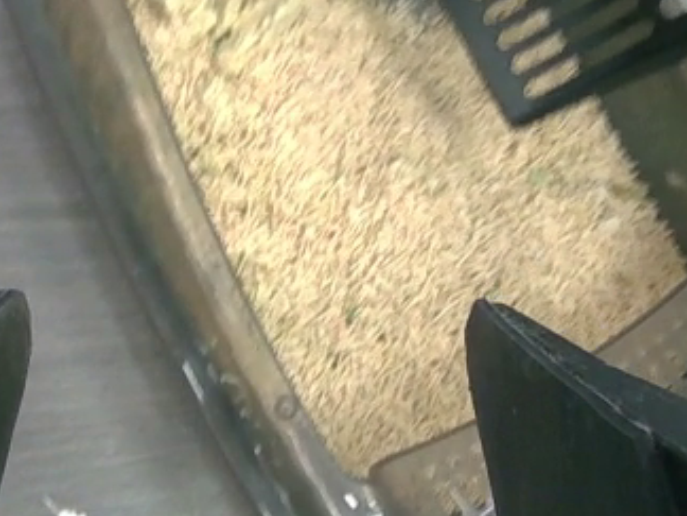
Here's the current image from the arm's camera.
In this image, the depth of pixel (43, 215) is roughly 346 millimeters.
From the viewpoint of this photo, pixel (384, 194) is 372 millimeters away.
The camera's distance to pixel (652, 302) comes out to 404 millimeters.
The depth at pixel (456, 432) is 310 millimeters.
The camera's distance to pixel (599, 219) comes out to 404 millimeters.
The camera is separated from pixel (353, 11) by 394 millimeters.
The image puts pixel (13, 500) at a depth of 322 millimeters.
